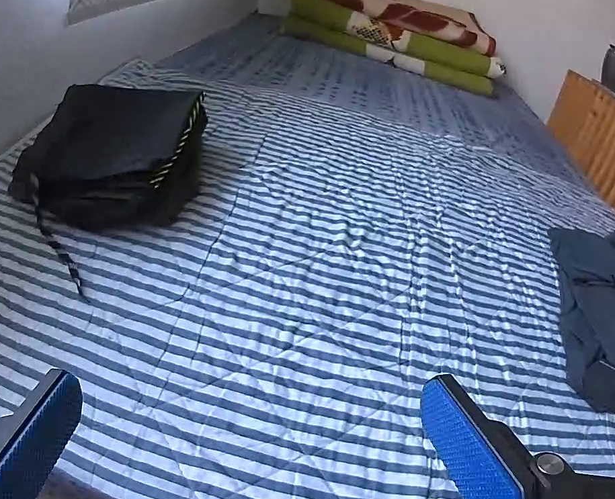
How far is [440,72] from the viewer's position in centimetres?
152.7

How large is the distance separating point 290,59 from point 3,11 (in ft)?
3.040

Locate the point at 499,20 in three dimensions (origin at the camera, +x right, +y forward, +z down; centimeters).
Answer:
(102.8, 173.8, -115.9)

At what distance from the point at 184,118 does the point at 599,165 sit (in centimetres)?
132.9

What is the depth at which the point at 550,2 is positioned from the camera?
5.230 feet

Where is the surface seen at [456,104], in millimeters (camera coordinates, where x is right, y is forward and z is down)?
(503, 1250, -472)

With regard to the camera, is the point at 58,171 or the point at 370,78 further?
the point at 370,78

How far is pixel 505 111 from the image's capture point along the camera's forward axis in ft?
4.569

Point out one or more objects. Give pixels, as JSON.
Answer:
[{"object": "striped bed", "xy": [316, 231]}]

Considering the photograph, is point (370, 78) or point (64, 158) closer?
point (64, 158)

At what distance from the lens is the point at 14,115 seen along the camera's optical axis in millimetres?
546

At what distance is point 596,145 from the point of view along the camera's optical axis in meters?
1.176

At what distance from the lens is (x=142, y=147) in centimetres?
51.5

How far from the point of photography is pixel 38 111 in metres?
0.606

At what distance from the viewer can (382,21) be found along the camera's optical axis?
149.2cm

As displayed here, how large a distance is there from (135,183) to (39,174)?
140 millimetres

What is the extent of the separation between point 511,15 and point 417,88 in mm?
1063
